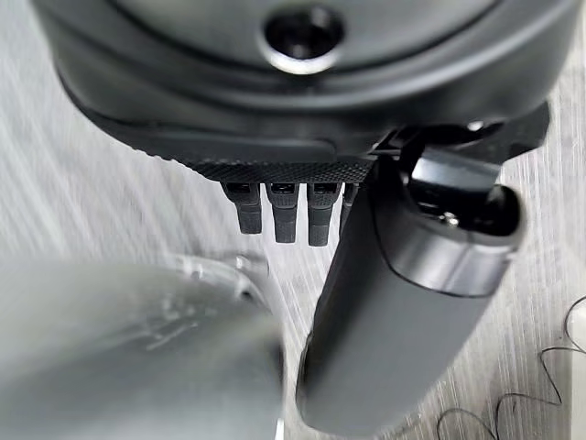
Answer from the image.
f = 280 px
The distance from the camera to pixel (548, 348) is 39.1 inches.
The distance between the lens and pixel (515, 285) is 34.4 inches.
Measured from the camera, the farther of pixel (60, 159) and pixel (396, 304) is pixel (60, 159).
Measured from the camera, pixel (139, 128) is 2.2 inches away.
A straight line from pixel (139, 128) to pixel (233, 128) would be 0.8 inches long.
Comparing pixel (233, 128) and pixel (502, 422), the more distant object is pixel (502, 422).
